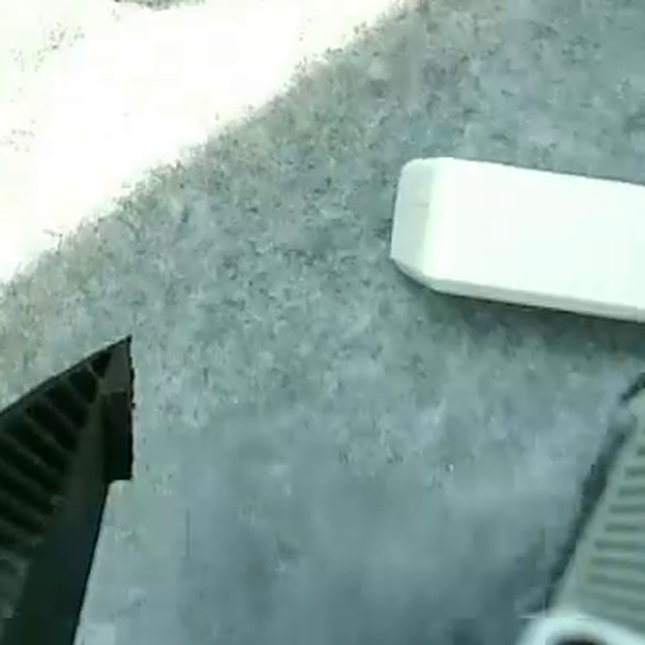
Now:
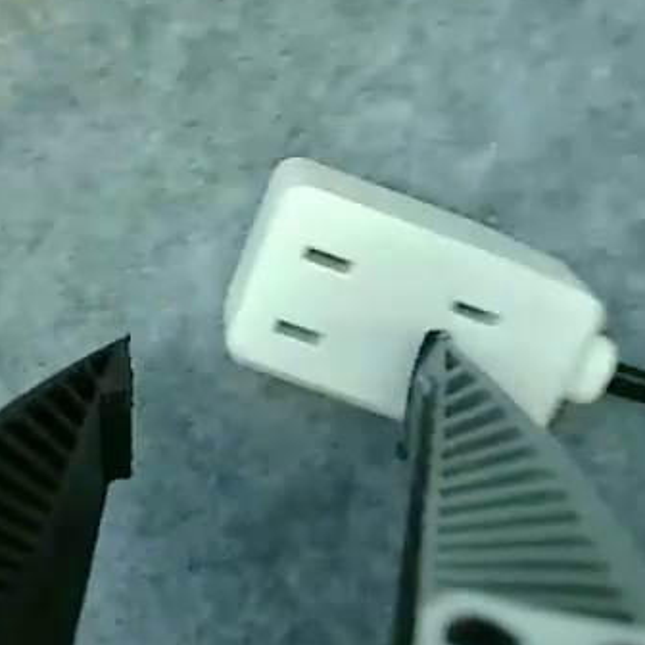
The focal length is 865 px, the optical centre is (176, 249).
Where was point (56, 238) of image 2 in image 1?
hidden
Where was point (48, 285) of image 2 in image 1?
hidden
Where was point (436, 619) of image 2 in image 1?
on the gripper
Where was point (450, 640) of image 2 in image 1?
on the gripper
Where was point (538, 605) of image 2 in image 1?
on the gripper
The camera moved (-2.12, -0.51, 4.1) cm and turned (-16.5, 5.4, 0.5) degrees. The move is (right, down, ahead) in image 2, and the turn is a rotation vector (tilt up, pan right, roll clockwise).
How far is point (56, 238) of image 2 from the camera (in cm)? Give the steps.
Match in image 1: hidden, so can't triangulate
Depth: about 14.0 cm
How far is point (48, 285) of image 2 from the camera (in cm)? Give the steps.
Match in image 1: hidden, so can't triangulate
Depth: about 14.2 cm
